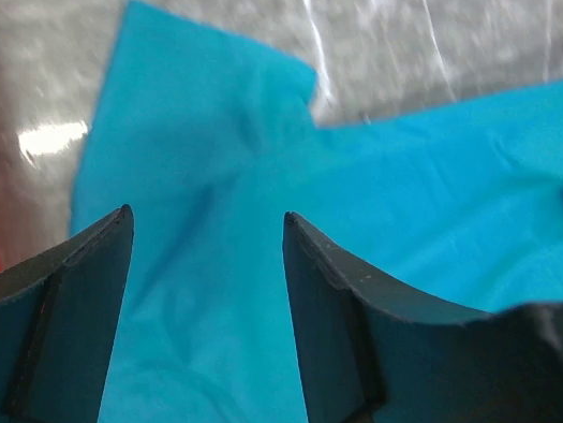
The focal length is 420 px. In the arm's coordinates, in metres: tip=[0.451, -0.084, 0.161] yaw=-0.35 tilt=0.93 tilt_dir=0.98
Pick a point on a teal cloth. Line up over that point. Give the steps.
Teal cloth: at (447, 197)
Spot straight below the gripper: (152, 197)
Error right in the picture ≈ 0.251 m
Error up in the picture ≈ 0.000 m
Picture right, in the arm's axes = (cos(yaw), sin(yaw)) = (cos(-0.35), sin(-0.35)) = (0.939, -0.343)
Picture up, in the arm's axes = (-sin(yaw), cos(yaw)) = (0.343, 0.939)
Move = error right × picture right + error up × picture up = 0.251 × (0.939, -0.343) + 0.000 × (0.343, 0.939) = (0.236, -0.086) m
New position = tip + move = (0.451, -0.084) + (0.236, -0.086) = (0.687, -0.170) m
Distance to move = √(0.236² + (-0.086)²) = 0.251 m
Lined up before the move (within 0.02 m)? 0.251 ≥ 0.02, so no
